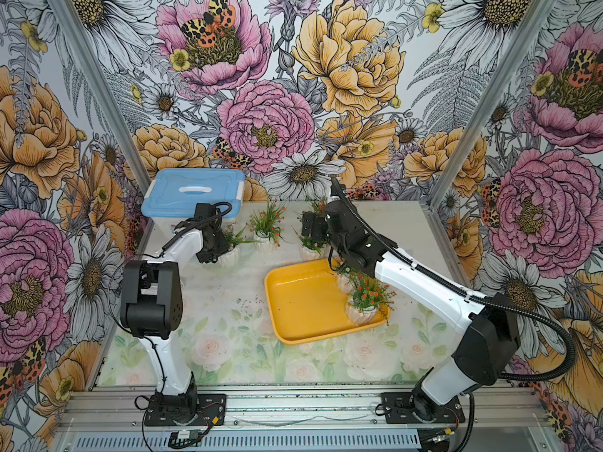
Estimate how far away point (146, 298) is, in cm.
53.9
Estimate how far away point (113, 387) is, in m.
0.81
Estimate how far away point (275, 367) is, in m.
0.82
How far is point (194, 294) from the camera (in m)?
0.97
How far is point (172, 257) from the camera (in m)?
0.57
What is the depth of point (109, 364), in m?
0.84
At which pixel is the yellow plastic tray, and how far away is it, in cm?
(306, 302), 94.7 cm
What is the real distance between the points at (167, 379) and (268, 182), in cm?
80.4
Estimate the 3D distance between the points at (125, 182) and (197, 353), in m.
0.65
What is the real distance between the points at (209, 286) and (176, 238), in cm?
39.0
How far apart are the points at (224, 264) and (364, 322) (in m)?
0.50
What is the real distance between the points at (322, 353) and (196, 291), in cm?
45.3
